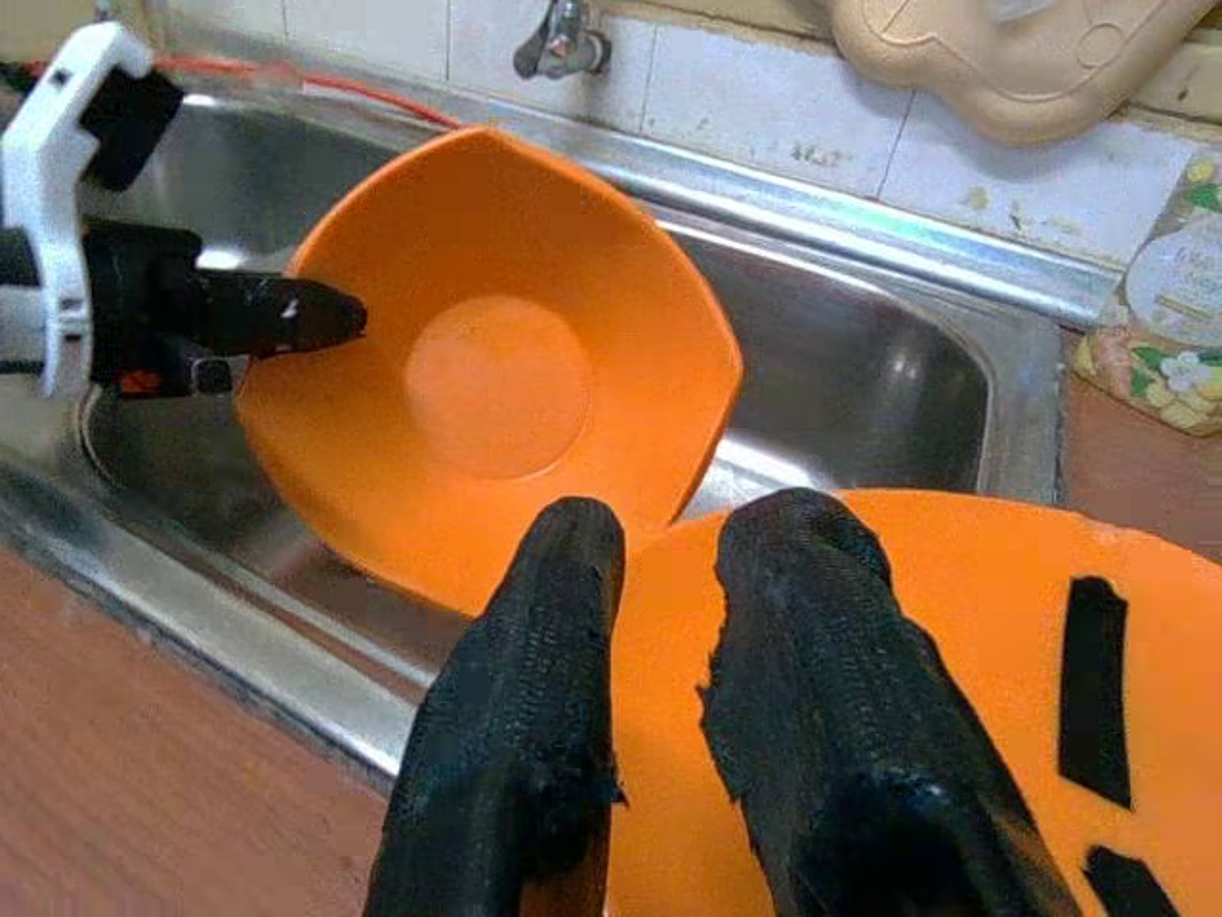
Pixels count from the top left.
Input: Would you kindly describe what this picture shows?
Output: The picture shows black-tipped robotic grippers around an orange bowl in a metal sink, with a tap on the tiled wall behind and another orange object in the foreground.
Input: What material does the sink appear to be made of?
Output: The sink appears to be made of stainless steel.
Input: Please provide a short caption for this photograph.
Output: Robotic grippers at a kitchen sink
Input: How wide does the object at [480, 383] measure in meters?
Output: 0.161 metres
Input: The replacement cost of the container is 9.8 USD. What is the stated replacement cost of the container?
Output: The stated replacement cost is 9.8 USD.
